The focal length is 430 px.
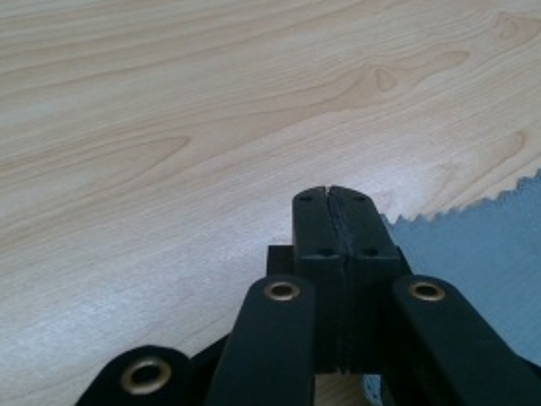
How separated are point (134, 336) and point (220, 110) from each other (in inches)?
4.11

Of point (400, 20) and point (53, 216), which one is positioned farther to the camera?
point (400, 20)

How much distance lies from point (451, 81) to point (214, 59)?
0.12m

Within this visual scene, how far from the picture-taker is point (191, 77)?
206mm

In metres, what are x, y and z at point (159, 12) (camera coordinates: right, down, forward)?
(-0.059, -0.102, 0.226)

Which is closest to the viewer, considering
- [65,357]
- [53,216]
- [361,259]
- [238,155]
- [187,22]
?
[361,259]

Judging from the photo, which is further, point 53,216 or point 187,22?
point 187,22

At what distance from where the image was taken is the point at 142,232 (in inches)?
6.48

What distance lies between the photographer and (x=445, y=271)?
0.545 feet

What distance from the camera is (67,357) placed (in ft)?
0.46

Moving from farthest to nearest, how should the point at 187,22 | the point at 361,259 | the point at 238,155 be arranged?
the point at 187,22 → the point at 238,155 → the point at 361,259

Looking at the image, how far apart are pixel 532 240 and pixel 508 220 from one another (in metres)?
0.01

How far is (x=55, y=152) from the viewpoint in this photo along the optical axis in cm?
17.9

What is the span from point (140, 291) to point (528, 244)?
158mm

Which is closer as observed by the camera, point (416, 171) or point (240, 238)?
point (240, 238)

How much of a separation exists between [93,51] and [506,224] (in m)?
0.21

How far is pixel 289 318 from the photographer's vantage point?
0.224ft

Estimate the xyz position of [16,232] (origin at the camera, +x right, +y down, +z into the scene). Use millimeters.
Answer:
(-94, 11, 161)

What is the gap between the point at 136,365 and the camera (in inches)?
2.43

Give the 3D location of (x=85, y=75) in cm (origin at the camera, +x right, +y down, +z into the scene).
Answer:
(-8.7, -6.0, 20.0)

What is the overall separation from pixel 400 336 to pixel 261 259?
3.76 inches

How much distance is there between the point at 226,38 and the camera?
221 millimetres

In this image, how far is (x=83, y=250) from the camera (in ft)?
0.52
